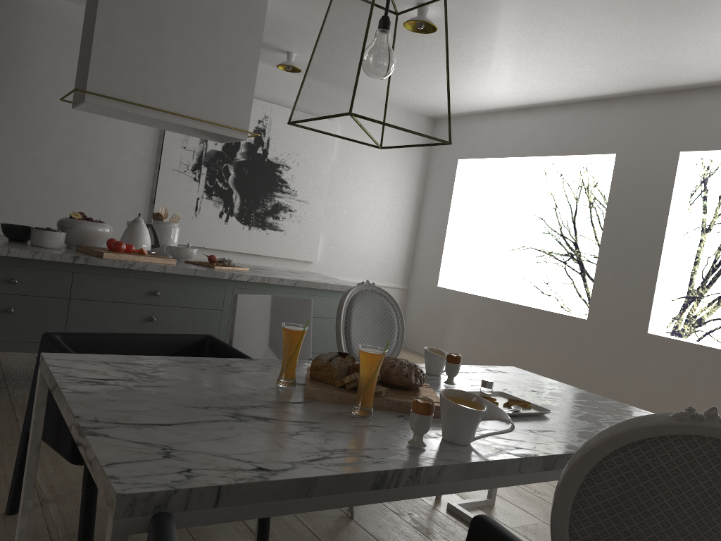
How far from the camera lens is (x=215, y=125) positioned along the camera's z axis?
3583 millimetres

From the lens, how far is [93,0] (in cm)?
329

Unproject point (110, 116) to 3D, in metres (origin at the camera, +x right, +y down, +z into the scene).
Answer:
(-1.46, -0.90, 3.63)

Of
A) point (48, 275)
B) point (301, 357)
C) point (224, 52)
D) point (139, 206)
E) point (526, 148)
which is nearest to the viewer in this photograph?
point (301, 357)

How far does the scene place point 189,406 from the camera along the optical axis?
4.44 ft

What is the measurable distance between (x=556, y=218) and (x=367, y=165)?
1842 mm

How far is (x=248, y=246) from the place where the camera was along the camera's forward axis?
5.45m

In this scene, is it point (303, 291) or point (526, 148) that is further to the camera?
point (526, 148)

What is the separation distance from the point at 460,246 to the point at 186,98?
11.4ft

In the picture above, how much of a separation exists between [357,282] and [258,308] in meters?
3.84

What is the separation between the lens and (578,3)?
3.19 m

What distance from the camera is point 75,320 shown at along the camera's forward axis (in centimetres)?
304

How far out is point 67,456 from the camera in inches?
63.3

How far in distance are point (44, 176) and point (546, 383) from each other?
389 centimetres

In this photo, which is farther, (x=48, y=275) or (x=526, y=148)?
(x=526, y=148)

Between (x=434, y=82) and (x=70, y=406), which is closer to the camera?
(x=70, y=406)

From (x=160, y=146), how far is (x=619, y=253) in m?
3.61

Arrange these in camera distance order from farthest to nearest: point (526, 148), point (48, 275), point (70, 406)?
point (526, 148) → point (48, 275) → point (70, 406)

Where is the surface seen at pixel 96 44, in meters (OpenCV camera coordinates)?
(-1.35, -1.15, 3.19)

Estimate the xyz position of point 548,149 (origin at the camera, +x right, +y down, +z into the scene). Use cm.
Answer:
(156, -101, 520)

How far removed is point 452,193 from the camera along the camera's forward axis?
6118 millimetres

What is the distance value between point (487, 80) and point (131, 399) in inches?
163

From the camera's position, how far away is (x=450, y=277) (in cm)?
623
